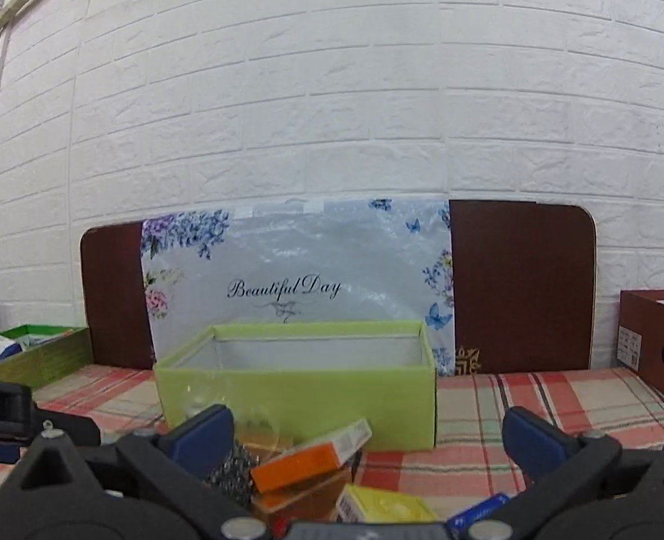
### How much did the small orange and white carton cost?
Can't tell from the photo

### which is deeper the floral board @ (x=298, y=279) or the yellow box @ (x=383, y=505)
Reply in plain English.
My answer is the floral board.

### Depth of the point at (x=27, y=274) minus depth of the point at (x=522, y=193) (centimeters)? Reply in plain English.
20.2 cm farther.

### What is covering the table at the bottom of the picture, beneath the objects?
A plaid cloth

### Is the orange box @ (x=309, y=457) more in the foreground than the point at (x=124, y=410)?
yes

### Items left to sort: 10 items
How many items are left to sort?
There are 10 items left to sort.

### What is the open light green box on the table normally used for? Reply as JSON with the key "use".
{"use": "holding or storing items"}

### Can you see whether the point at (x=606, y=264) or the scourer @ (x=233, y=474) is farther from the camera? Reply in plain English.
The point at (x=606, y=264).

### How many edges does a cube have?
Twelve edges

